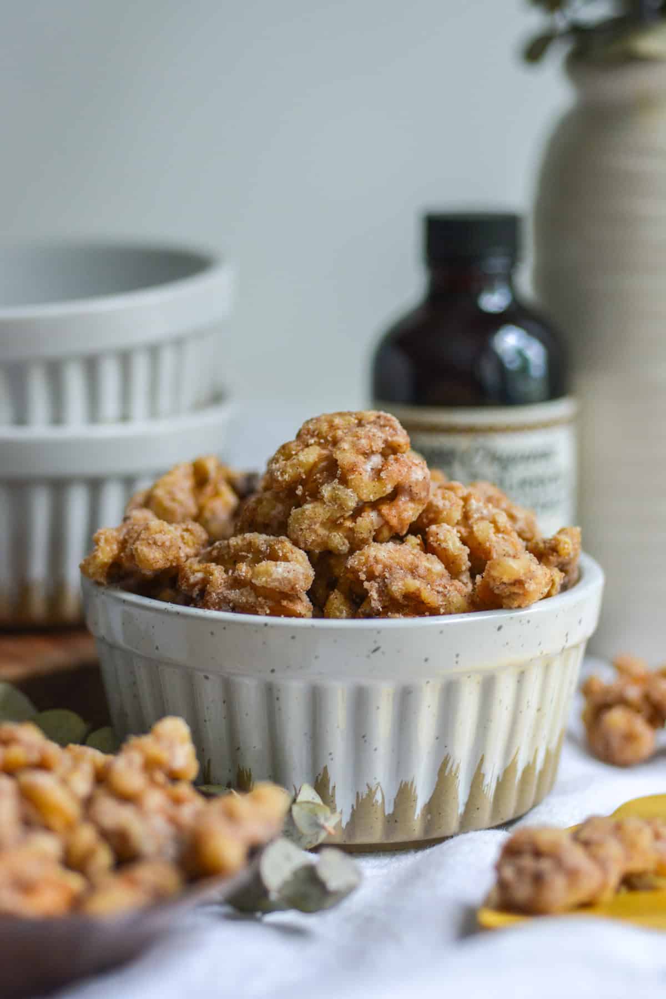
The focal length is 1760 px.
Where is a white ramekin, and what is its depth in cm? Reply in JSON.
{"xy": [359, 700], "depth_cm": 31.6}
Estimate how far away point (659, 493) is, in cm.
44.7
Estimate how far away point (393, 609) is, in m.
0.317
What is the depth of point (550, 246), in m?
0.461
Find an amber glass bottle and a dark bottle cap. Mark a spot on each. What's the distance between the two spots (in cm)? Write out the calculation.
Amber glass bottle: pixel (483, 369), depth ≈ 42.7 cm
Dark bottle cap: pixel (472, 237), depth ≈ 43.0 cm
Gap in the image plane ≈ 3.3 cm
Depth gap = 43.0 − 42.7 = 0.3 cm
Straight-line distance = √(gap in the image plane² + depth gap²) = √(3.3² + 0.3²) = 3.3 cm
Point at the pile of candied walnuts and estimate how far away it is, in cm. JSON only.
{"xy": [333, 534], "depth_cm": 32.0}
